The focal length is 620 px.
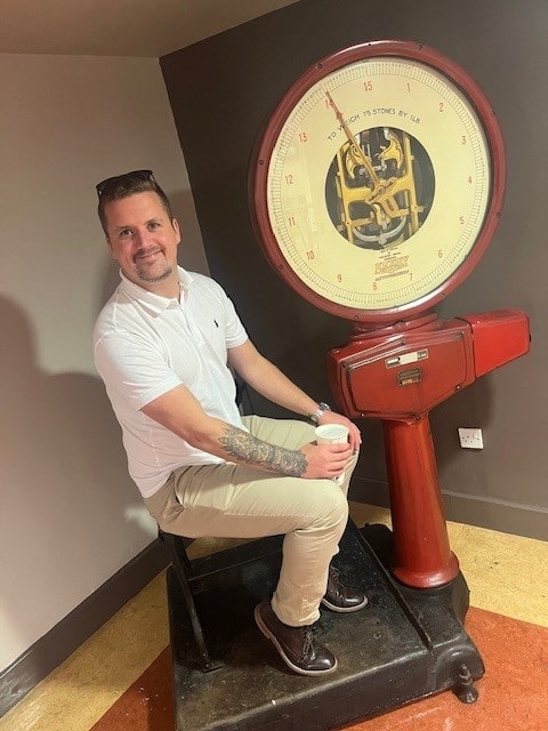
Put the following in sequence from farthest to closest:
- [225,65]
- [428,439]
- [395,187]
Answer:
[225,65] > [428,439] > [395,187]

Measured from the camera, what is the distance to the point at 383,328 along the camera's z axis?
55.7 inches

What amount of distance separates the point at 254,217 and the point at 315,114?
9.4 inches

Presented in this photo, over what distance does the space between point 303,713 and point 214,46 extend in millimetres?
1880

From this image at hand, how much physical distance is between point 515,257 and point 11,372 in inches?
55.8

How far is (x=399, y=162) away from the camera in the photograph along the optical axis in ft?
4.23

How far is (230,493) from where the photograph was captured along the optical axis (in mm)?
1405

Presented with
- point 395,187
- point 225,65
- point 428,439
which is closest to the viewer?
point 395,187

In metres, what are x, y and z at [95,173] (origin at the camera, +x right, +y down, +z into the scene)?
(-0.55, -0.59, 1.90)

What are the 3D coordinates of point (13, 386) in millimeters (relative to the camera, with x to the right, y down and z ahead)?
(-725, 59, 1718)

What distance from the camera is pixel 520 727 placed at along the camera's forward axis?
138 centimetres

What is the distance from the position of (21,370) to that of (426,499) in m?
1.16

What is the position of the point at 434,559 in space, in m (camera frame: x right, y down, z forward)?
(0.42, 0.51, 1.62)

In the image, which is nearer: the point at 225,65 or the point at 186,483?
the point at 186,483

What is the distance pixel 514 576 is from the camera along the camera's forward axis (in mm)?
1788

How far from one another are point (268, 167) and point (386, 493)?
1.33 meters

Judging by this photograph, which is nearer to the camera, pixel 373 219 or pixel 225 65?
pixel 373 219

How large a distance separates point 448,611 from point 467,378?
590mm

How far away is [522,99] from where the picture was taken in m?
1.54

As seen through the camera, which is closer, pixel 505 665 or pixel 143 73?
pixel 505 665

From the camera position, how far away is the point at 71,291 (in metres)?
1.86

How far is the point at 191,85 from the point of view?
203 cm

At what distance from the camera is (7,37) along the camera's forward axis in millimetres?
1528
